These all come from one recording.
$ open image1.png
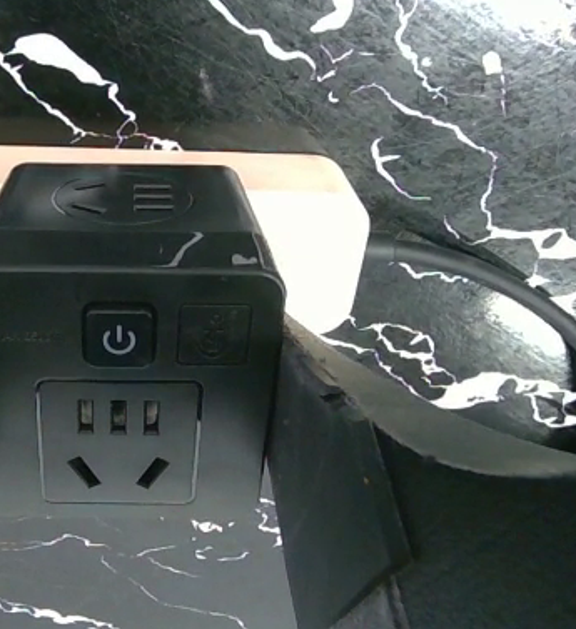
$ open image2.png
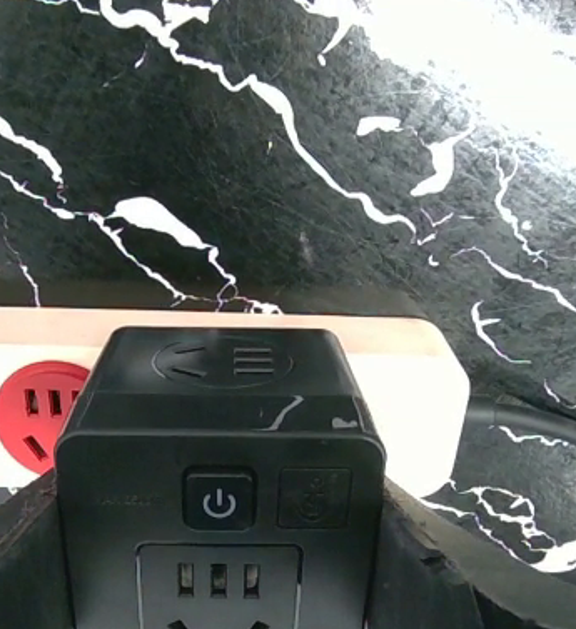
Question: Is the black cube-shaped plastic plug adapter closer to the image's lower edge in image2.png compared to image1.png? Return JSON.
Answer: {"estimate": "yes"}

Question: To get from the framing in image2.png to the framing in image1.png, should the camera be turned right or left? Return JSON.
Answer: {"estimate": "right"}

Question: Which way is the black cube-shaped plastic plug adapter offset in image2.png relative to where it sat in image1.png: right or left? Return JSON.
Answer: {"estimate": "right"}

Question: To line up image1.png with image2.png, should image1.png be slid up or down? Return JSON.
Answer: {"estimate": "down"}

